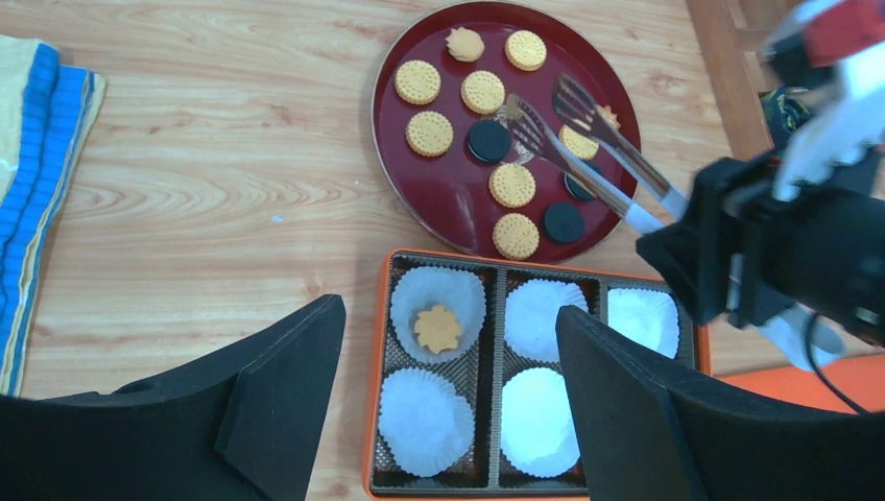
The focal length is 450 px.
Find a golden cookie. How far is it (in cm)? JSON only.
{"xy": [415, 78], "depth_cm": 46.6}
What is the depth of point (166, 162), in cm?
40.4
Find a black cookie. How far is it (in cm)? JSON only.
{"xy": [564, 219], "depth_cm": 47.1}
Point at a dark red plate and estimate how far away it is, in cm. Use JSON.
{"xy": [440, 185], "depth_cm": 45.9}
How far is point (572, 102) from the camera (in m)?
0.35
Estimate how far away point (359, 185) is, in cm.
44.3
